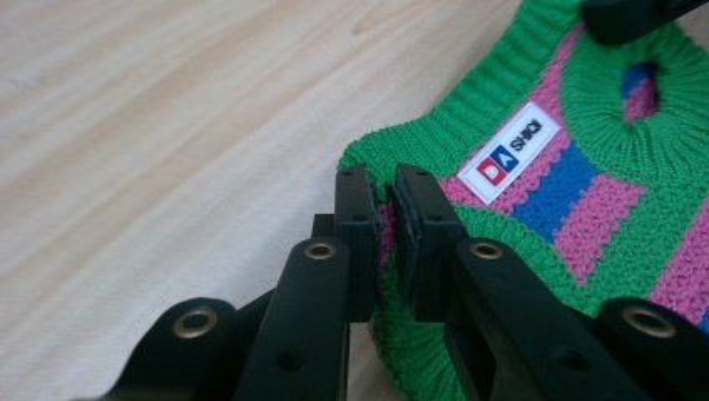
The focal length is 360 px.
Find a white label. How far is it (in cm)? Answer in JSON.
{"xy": [515, 146], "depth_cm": 11.6}
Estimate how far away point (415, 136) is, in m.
0.119
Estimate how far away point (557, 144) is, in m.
0.116
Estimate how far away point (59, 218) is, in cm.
12.6
